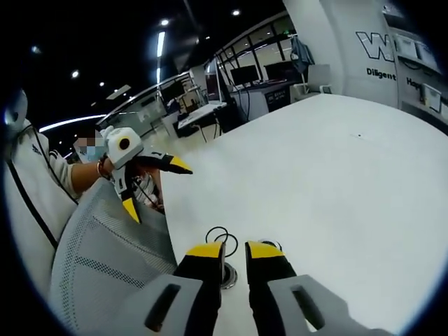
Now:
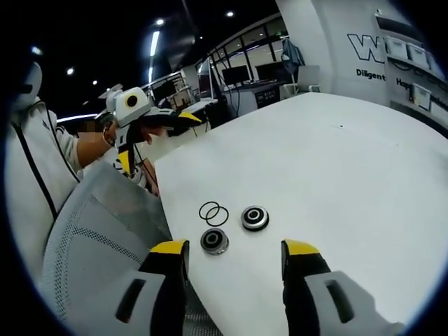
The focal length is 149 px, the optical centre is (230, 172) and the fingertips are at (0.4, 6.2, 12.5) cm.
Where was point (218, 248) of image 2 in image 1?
[225, 284]
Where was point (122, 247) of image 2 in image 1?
[126, 276]
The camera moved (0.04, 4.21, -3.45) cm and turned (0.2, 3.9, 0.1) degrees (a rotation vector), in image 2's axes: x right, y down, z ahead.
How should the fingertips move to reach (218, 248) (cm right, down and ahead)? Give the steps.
Same point in image 1: (225, 284)
Lens distortion: too large to triangulate
Estimated depth ≈ 18.9 cm
Right of the camera ≈ -1.7 cm
Down from the camera ≈ 10.5 cm
From the fingertips = (right, down, depth) - fingertips = (-1.7, 10.5, 18.9) - (0.4, 6.2, 12.5) = (-2.1, 4.3, 6.4) cm
Would the fingertips close on that exact spot? no
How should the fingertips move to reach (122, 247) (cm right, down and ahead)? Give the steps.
Same point in image 1: (126, 276)
Lens distortion: too large to triangulate
Estimated depth ≈ 17.2 cm
Right of the camera ≈ -17.6 cm
Down from the camera ≈ 12.2 cm
From the fingertips = (right, down, depth) - fingertips = (-17.6, 12.2, 17.2) - (0.4, 6.2, 12.5) = (-18.0, 6.0, 4.7) cm
Would the fingertips close on that exact spot? no
